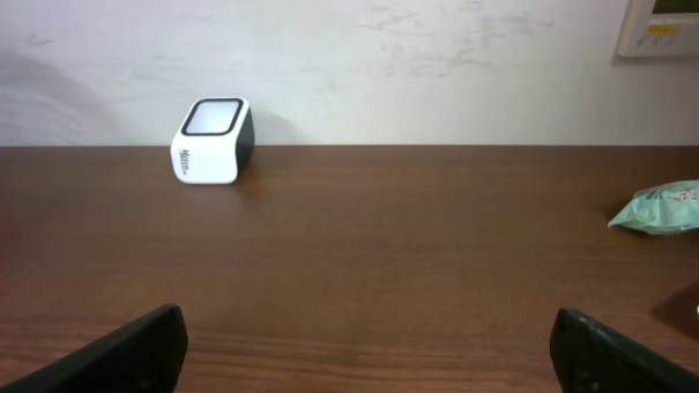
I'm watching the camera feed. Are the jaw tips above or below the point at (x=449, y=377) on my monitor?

Above.

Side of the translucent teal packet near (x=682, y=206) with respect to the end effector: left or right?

Right.

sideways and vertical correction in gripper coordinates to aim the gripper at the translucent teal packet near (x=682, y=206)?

12.6 inches right / 4.1 inches down.

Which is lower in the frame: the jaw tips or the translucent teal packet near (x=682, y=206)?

The jaw tips.

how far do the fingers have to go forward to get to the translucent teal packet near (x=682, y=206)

10.6 inches.

